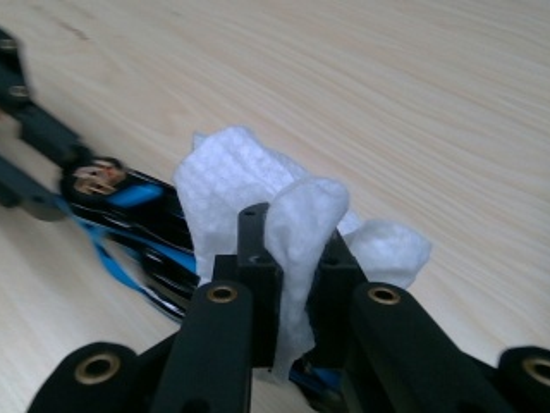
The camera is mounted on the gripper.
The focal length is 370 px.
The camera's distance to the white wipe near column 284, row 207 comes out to nine centimetres.
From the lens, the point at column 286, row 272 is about eight centimetres away.
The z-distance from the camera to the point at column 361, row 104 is twenty-seven centimetres.
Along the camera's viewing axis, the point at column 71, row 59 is twenty-nine centimetres out.
